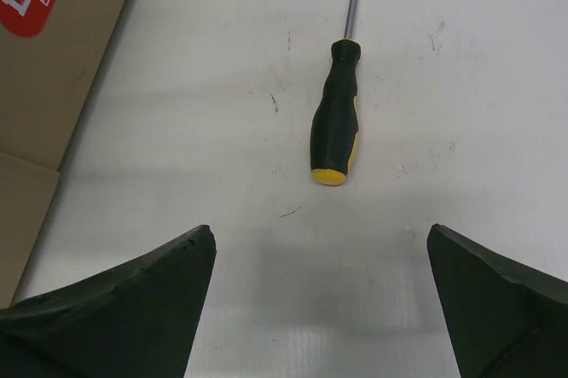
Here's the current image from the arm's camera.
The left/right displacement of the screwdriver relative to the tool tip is 5 millimeters right.
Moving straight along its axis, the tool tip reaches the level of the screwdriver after 59 millimeters.
